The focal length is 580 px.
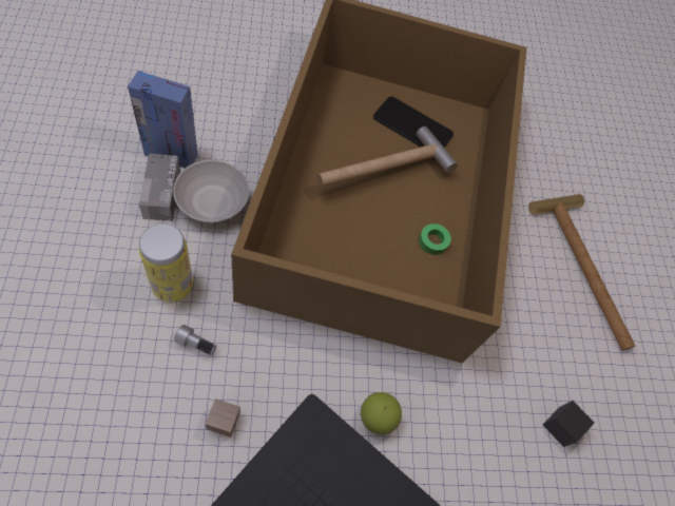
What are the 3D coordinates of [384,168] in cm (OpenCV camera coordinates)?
(8.8, -16.0, 110.1)

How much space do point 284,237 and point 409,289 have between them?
0.243 metres

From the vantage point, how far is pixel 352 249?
3.473 ft

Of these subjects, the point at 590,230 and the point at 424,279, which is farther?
the point at 590,230

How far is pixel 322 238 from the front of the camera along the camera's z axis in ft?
3.478

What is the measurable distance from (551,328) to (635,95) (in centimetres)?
67.4

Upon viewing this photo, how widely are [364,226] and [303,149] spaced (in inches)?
8.07

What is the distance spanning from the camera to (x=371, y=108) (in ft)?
4.024

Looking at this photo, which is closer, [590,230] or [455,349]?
[455,349]

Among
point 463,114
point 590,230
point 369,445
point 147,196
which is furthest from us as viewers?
point 463,114

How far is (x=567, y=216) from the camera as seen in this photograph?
1.133m

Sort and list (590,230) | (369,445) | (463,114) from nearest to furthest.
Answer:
(369,445) → (590,230) → (463,114)

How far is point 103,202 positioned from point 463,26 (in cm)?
91.8

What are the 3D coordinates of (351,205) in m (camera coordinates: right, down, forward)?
(0.027, -0.091, 1.104)

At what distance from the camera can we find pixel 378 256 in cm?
105.8

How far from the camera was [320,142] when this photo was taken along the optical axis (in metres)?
1.164

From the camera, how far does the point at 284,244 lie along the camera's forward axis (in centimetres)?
104.4

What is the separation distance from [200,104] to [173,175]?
216 millimetres

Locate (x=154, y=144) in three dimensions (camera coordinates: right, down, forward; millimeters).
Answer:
(-331, -196, 1056)

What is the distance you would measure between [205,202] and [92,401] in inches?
15.18

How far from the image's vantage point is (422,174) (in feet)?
3.811

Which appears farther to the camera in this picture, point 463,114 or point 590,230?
point 463,114

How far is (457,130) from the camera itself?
1.230 meters
